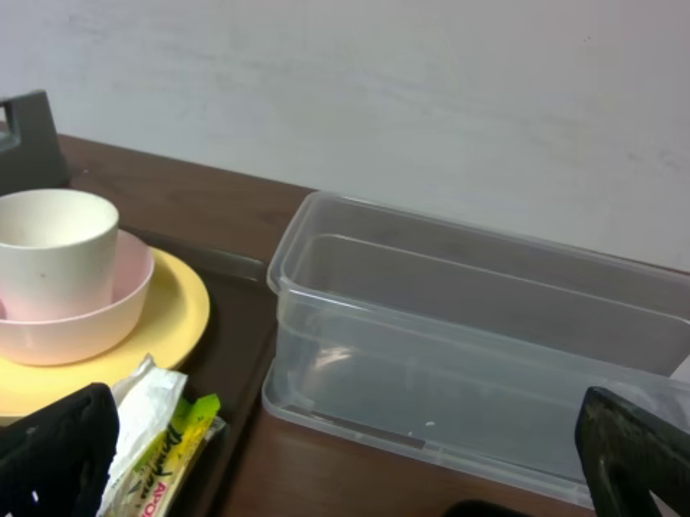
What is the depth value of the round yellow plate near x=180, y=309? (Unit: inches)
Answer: 13.8
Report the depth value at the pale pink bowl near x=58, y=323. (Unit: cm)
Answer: 26.0
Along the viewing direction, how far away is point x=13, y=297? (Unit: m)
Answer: 0.263
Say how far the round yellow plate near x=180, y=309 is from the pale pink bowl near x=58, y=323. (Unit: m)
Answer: 0.099
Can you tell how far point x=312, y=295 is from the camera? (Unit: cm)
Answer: 23.9
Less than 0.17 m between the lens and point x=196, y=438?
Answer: no
